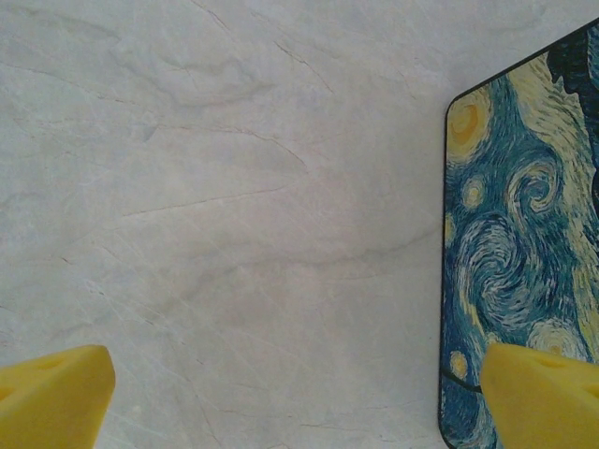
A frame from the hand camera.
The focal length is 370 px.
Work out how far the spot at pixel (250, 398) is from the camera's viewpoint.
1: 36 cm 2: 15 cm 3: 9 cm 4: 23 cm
4
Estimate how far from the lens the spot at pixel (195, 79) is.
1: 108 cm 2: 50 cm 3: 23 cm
3
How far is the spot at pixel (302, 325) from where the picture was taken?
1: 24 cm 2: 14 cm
1
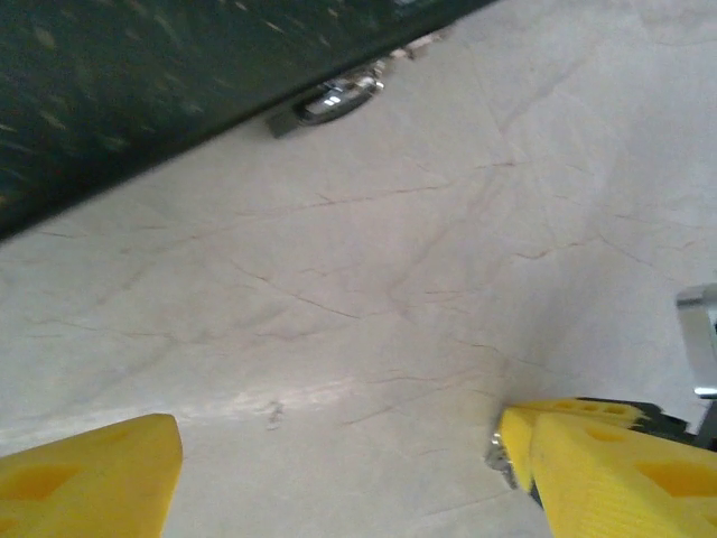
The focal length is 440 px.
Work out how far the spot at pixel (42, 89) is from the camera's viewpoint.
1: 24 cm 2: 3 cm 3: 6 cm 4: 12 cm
3
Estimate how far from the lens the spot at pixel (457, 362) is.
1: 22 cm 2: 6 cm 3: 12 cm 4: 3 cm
1
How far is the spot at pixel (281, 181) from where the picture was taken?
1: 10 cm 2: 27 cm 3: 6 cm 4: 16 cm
4
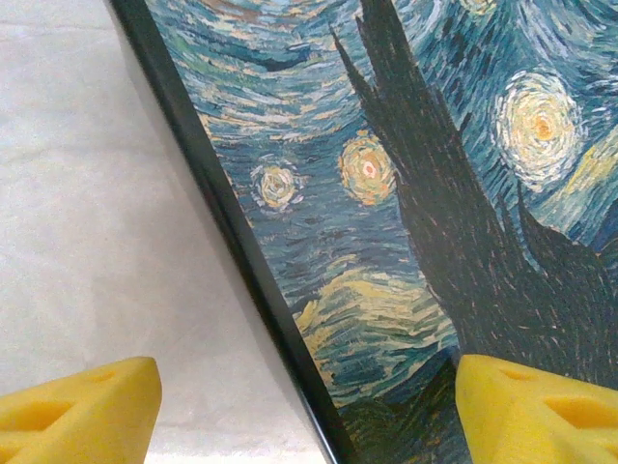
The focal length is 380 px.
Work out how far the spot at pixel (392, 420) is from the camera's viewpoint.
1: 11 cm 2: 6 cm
1
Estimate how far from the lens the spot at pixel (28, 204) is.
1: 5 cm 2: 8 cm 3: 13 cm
3
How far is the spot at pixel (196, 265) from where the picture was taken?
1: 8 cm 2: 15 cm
2
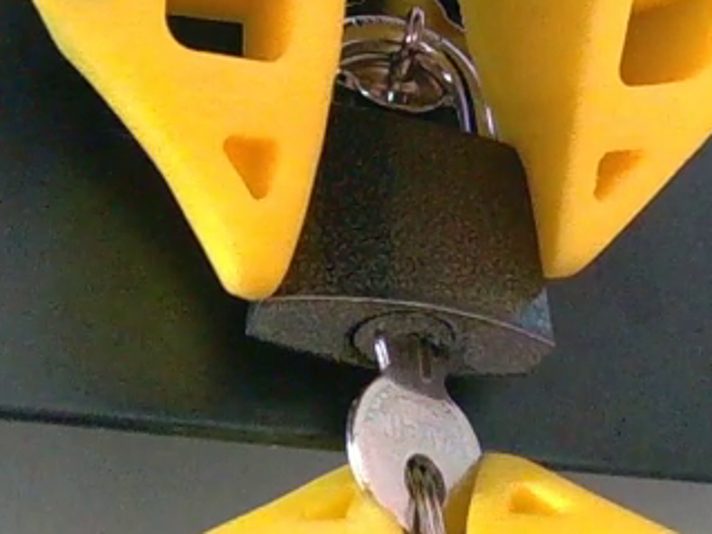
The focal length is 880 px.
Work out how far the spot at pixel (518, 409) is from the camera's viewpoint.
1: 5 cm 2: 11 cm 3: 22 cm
2
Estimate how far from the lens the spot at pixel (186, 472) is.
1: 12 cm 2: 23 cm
1
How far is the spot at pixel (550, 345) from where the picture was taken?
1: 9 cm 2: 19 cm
1
